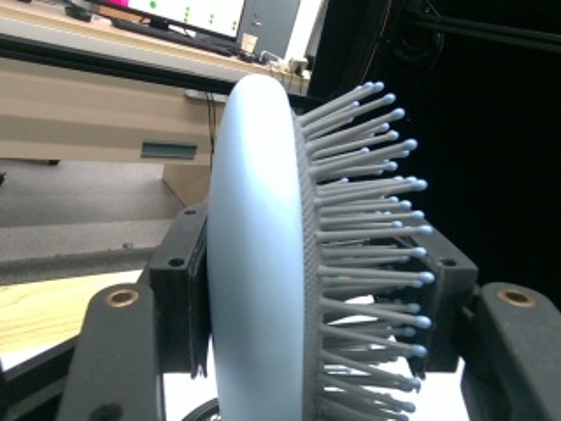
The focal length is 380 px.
**Distance from camera: which is greater, the spot at pixel (148, 149) or the hairbrush @ (262, 255)?**
The spot at pixel (148, 149)

**Identify whichever of the spot at pixel (107, 313) and the spot at pixel (151, 42) lies farther from the camera.**
The spot at pixel (151, 42)

**If I'm looking through this camera, how far away is the spot at pixel (274, 307)?**
Approx. 71 mm

**distance camera the spot at pixel (477, 209)**
Approx. 1163 mm

